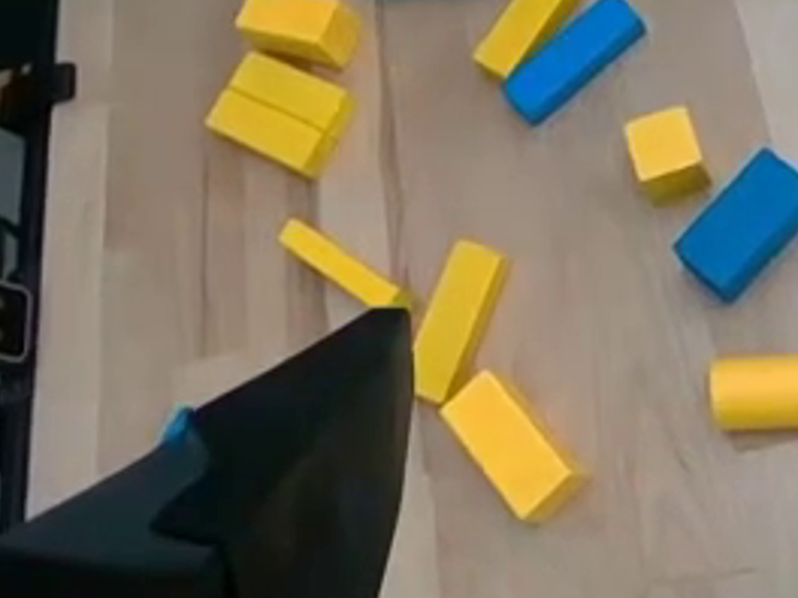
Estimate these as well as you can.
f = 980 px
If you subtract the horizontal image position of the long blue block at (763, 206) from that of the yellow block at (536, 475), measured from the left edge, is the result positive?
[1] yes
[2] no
[2] no
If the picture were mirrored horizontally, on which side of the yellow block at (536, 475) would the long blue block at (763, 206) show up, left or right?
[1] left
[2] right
[1] left
